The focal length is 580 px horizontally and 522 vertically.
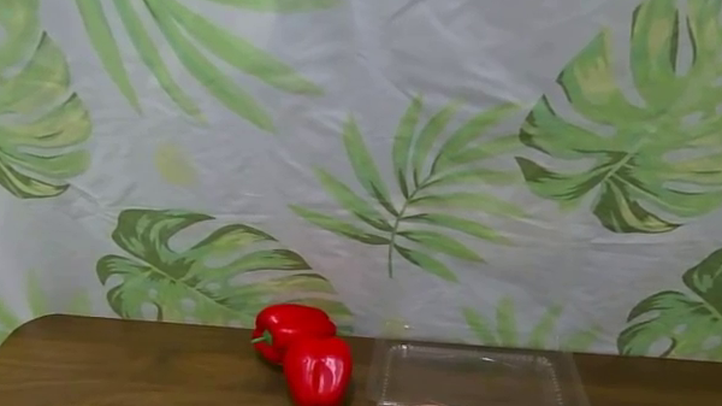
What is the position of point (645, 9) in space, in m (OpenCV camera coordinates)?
(0.217, -0.160, 0.470)

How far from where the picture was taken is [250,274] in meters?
0.67

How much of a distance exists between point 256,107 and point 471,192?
0.716 ft

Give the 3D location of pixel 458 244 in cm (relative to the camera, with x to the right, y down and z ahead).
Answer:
(10.3, 4.9, 61.4)

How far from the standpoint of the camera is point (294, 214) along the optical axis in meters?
0.61

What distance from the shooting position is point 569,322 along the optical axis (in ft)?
2.18

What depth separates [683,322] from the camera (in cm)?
64.3

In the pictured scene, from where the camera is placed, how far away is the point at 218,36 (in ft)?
1.71

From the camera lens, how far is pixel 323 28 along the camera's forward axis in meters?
0.50

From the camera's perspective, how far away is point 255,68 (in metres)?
0.53

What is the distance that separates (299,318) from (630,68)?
428 mm

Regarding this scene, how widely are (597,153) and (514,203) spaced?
8.8cm

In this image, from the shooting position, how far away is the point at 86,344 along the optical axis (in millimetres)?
697

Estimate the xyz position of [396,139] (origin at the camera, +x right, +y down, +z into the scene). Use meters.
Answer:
(0.033, -0.062, 0.552)

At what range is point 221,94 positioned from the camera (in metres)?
0.55
